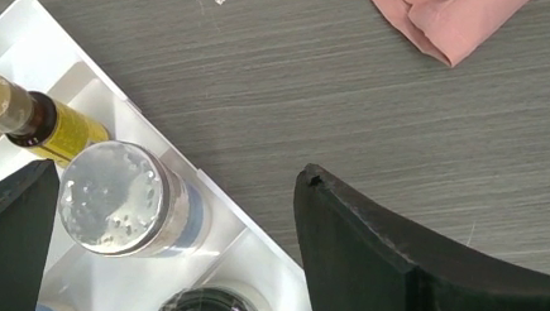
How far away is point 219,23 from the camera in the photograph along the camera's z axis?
0.444 meters

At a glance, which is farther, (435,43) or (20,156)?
(20,156)

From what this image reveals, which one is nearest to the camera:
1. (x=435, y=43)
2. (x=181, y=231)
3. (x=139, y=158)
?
(x=139, y=158)

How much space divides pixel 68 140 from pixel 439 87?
270 millimetres

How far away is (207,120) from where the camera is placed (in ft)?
1.409

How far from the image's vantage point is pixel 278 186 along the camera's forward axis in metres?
0.418

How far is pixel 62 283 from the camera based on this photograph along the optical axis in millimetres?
407

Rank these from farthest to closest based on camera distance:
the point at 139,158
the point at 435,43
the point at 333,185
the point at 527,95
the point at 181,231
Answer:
the point at 527,95, the point at 435,43, the point at 181,231, the point at 139,158, the point at 333,185

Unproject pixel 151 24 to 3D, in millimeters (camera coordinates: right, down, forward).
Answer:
(-105, -111, 447)

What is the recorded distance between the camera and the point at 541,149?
415mm

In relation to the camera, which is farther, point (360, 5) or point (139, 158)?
point (360, 5)

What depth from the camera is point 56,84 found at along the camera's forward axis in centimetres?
41.6

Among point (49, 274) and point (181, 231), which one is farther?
point (49, 274)

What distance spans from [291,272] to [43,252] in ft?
0.922

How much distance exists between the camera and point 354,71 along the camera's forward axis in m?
0.431

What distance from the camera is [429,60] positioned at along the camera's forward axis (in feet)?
1.412

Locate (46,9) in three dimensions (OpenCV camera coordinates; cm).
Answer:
(-20.3, -13.0, 45.4)

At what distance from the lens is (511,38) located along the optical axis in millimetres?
430

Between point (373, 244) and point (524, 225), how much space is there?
0.347m

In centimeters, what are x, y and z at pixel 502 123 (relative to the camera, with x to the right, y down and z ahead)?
(15.9, -2.4, 41.9)

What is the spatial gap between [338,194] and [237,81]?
324 millimetres

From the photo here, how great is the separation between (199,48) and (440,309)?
1.289ft

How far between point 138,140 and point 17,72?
130 millimetres
